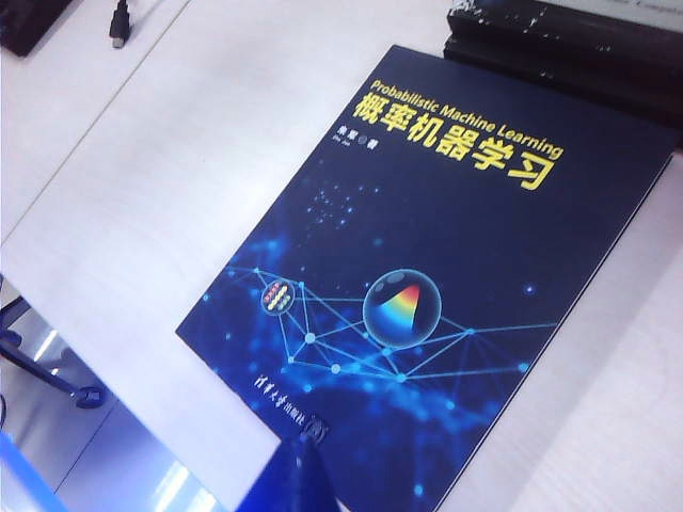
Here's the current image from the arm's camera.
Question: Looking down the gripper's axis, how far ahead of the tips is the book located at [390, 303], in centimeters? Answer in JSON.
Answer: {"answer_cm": 16.8}

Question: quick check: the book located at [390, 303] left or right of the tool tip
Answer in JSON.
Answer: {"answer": "right"}

